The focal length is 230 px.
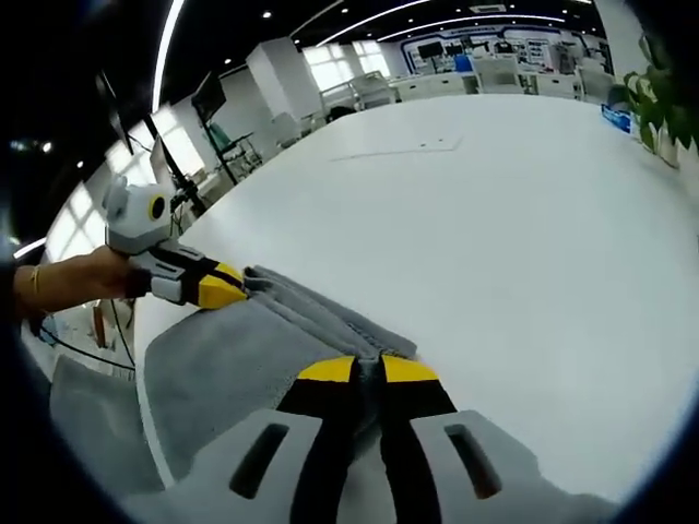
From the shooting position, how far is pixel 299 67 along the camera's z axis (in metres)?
3.391

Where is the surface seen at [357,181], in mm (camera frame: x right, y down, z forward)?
(-4, -107, 332)

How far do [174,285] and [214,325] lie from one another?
0.053 meters

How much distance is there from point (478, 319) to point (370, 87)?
3.015 meters

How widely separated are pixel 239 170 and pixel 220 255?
216.8 cm

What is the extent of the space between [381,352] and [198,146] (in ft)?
17.287

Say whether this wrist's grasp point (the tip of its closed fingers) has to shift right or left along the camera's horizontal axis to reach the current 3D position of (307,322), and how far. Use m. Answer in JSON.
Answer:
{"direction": "left", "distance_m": 0.047}

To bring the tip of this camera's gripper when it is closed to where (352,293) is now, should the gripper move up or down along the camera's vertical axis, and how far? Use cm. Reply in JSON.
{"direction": "up", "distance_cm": 2.5}

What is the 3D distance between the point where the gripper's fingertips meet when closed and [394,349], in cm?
1.0

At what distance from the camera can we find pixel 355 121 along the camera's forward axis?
0.778 meters

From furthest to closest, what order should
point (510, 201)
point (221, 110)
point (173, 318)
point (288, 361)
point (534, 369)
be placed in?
point (221, 110) > point (173, 318) > point (510, 201) > point (288, 361) > point (534, 369)

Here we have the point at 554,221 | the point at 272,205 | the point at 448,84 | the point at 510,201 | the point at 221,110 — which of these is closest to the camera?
the point at 554,221

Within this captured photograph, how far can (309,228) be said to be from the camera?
0.915 feet

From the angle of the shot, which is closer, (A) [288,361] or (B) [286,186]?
(A) [288,361]

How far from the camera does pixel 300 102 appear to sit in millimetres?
3648

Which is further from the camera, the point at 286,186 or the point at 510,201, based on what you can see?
the point at 286,186

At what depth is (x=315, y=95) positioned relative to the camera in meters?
3.835

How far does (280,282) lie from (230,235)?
0.263m

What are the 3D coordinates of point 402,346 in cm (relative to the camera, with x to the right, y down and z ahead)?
(2.4, 5.4, 12.4)

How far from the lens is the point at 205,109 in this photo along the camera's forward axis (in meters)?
1.351

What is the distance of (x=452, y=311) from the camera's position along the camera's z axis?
5.41 inches

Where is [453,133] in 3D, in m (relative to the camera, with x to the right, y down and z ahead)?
(0.174, -0.225, 0.364)

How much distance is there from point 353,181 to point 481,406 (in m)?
0.322

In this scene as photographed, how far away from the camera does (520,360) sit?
96 mm

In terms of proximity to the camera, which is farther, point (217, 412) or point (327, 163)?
point (327, 163)

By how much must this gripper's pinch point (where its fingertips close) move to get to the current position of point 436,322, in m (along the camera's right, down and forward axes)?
(0.037, -0.012, 0.009)

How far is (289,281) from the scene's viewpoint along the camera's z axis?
0.189 metres
